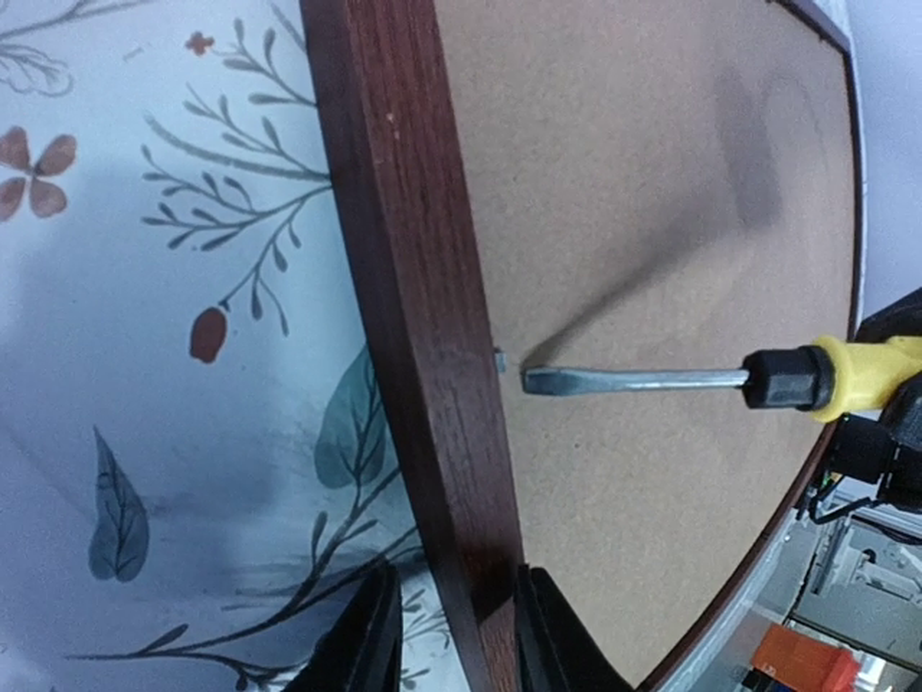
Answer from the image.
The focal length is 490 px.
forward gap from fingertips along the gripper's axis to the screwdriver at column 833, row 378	0.008 m.
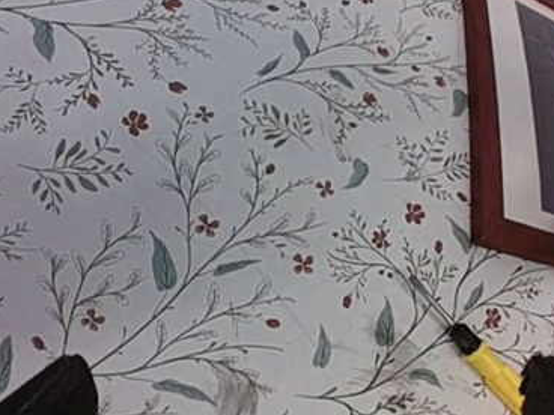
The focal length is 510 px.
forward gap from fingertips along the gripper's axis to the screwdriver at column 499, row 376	0.136 m.
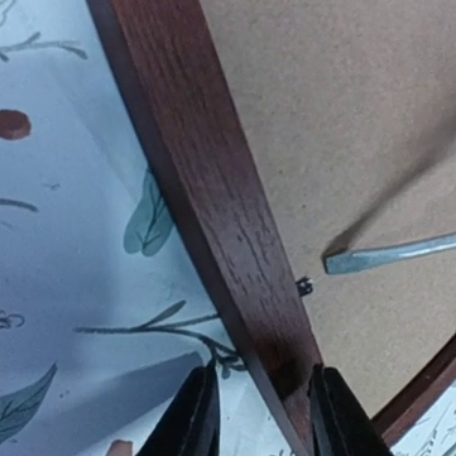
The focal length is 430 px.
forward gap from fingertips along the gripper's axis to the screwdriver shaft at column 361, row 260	0.024 m.
